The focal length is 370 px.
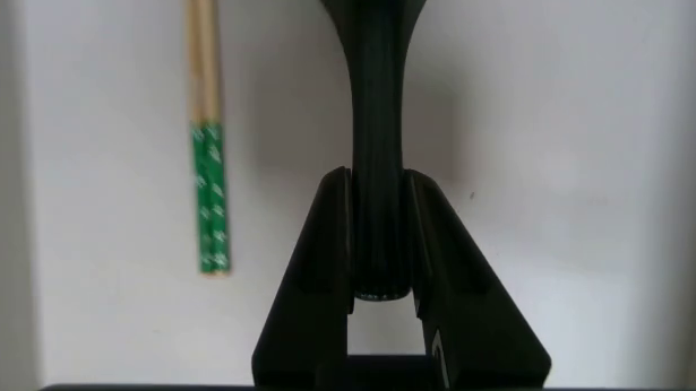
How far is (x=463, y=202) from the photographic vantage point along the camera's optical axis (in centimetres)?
17.4

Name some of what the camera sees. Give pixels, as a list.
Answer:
- black utensil (375, 80)

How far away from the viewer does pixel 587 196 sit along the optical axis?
17.4 cm

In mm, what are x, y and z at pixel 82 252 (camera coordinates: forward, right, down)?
(187, -136, 29)

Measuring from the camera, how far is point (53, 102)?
6.91 inches

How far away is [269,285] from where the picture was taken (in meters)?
0.184

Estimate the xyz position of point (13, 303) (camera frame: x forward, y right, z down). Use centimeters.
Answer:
(18.3, -16.6, 5.4)

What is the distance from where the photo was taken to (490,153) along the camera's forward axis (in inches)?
6.59

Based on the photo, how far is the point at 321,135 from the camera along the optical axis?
6.65 inches

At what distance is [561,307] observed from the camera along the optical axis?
0.185m

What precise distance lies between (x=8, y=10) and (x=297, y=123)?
0.143m

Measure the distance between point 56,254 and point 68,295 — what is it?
0.074ft

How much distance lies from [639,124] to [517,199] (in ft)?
0.203

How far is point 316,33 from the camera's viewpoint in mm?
158
